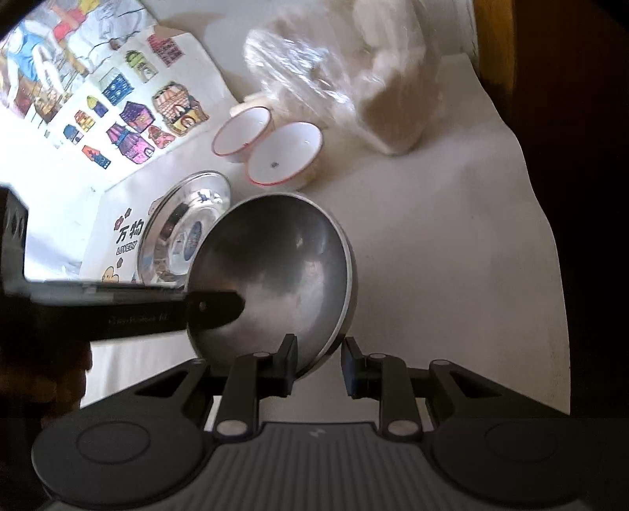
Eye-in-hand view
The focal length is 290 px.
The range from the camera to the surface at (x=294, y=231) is 176 mm.
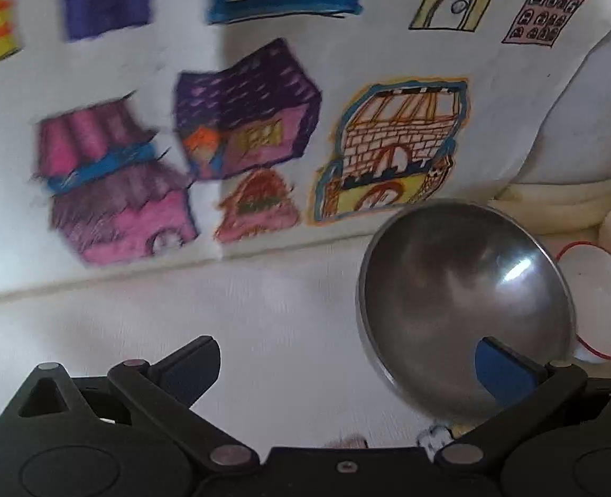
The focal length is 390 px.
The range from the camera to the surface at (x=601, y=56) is 160 mm.
